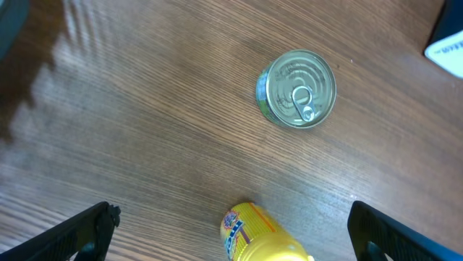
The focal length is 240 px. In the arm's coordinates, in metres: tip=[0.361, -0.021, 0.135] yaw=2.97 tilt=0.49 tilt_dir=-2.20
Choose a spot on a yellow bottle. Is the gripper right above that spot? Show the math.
Yellow bottle: at (257, 235)
Going straight down, the gripper lands at: (196, 160)
Gap right in the image: about 0.042 m
Gap up in the image: about -0.051 m
Image right, in the arm's axes = (cos(yaw), sin(yaw)) = (cos(2.97), sin(2.97)) = (-0.985, 0.171)
Image up, in the arm's axes = (-sin(yaw), cos(yaw)) = (-0.171, -0.985)
Move = gap right * image right + gap up * image up = 0.042 * (-0.985, 0.171) + (-0.051) * (-0.171, -0.985) = (-0.033, 0.057) m
Goal = tip + move = (0.361, -0.021) + (-0.033, 0.057) = (0.328, 0.036) m
Length of the move = sqrt((-0.033)^2 + 0.057^2) = 0.066 m
Lined up (within 0.02 m)? 0.066 >= 0.02, so no
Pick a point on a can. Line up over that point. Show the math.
Can: at (298, 88)
Going straight down, the gripper lands at: (196, 160)
Gap right in the image: about 0.095 m
Gap up in the image: about 0.072 m
Image right, in the arm's axes = (cos(yaw), sin(yaw)) = (cos(2.97), sin(2.97)) = (-0.985, 0.171)
Image up, in the arm's axes = (-sin(yaw), cos(yaw)) = (-0.171, -0.985)
Move = gap right * image right + gap up * image up = 0.095 * (-0.985, 0.171) + 0.072 * (-0.171, -0.985) = (-0.106, -0.055) m
Goal = tip + move = (0.361, -0.021) + (-0.106, -0.055) = (0.255, -0.076) m
Length of the move = sqrt((-0.106)^2 + (-0.055)^2) = 0.119 m
Lined up before the move (within 0.02 m)? 0.119 >= 0.02, so no
